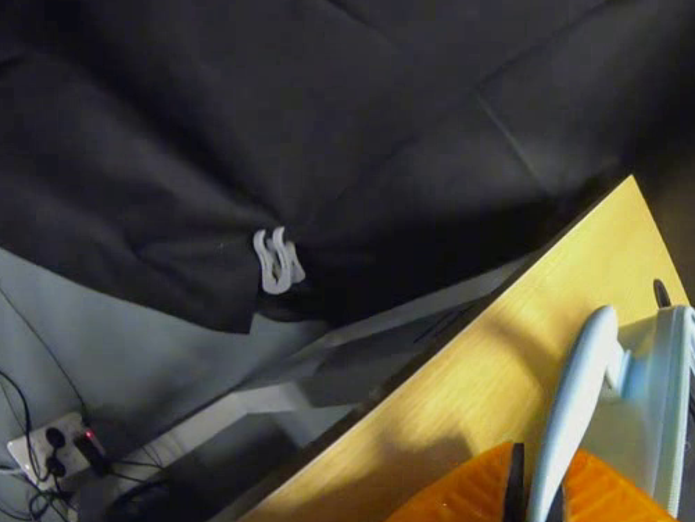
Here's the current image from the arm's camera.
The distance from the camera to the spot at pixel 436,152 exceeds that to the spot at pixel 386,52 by 11.5 centimetres.
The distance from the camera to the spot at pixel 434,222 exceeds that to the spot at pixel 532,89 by 17.2 centimetres.
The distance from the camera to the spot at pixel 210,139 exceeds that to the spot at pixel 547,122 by 10.8 centimetres.
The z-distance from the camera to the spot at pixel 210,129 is 61.3 centimetres.
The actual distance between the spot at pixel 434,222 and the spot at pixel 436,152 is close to 12.9 centimetres.
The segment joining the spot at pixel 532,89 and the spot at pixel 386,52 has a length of 19.9 centimetres.
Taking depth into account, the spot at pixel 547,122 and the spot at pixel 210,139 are 48.5 centimetres apart.
